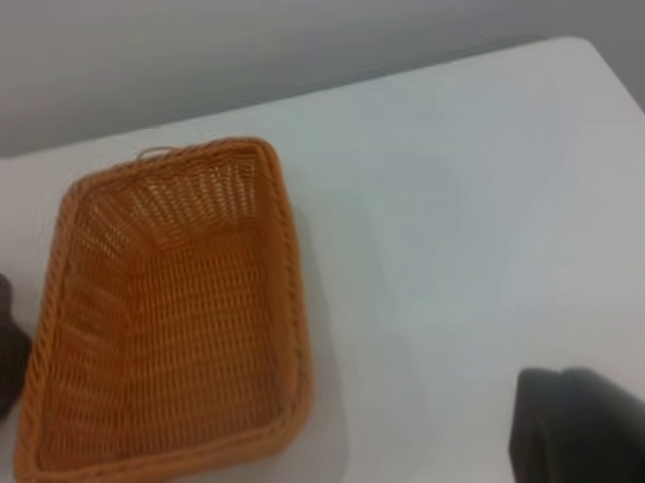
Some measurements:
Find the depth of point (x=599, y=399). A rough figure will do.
11 cm
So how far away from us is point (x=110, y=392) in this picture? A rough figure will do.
53 cm
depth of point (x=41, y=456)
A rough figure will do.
43 cm
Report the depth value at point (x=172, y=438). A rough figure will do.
50 cm
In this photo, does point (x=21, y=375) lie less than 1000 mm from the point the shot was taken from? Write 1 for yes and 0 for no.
1
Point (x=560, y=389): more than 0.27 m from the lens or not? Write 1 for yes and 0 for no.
0
